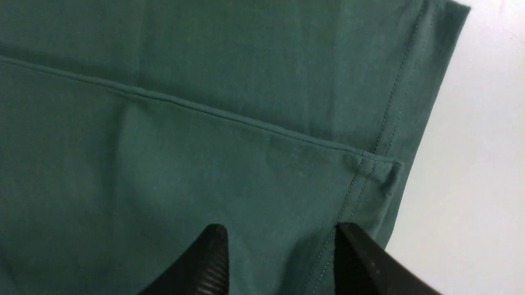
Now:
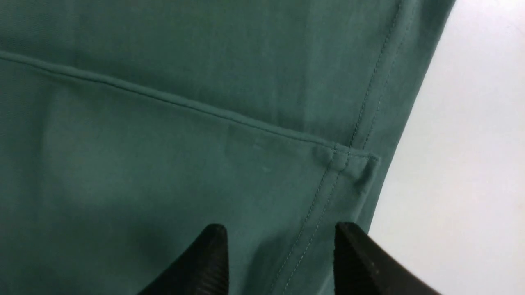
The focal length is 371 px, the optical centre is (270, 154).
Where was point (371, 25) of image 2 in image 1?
[390, 45]
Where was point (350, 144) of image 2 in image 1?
[374, 150]
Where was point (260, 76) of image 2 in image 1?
[295, 92]
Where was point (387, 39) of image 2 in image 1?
[405, 57]
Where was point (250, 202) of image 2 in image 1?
[287, 203]
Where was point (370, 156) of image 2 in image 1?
[394, 162]
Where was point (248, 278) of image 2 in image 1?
[286, 274]
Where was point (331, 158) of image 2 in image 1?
[359, 164]
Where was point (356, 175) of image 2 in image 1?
[381, 179]
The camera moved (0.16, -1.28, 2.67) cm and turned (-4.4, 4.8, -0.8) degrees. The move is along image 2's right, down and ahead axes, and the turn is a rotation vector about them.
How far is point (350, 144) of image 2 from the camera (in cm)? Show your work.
Match in image 1: (374, 150)
Lens distortion: small
Corrected for the turn = (374, 150) rotated by (4.4, -4.8, 0.8) degrees = (342, 123)
Parallax in y = 123 - 144 = -21 px
Pixels from centre = 123 - 154 = -31 px
Depth = (focal length * move down - pixels from centre * move ahead) / parallax = (371 * (-1.28) - (-31) * 2.67) / (-21) = (-474.88 - (-82.77)) / (-21) = -392.11 / (-21) = 18.7 cm
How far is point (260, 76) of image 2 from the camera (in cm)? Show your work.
Match in image 1: (295, 92)
Lens distortion: small
Corrected for the turn = (295, 92) rotated by (4.4, -4.8, 0.8) degrees = (265, 63)
Parallax in y = 63 - 76 = -13 px
Pixels from centre = 63 - 154 = -91 px
Depth = (focal length * move down - pixels from centre * move ahead) / parallax = (371 * (-1.28) - (-91) * 2.67) / (-13) = (-474.88 - (-242.97)) / (-13) = -231.91 / (-13) = 17.8 cm
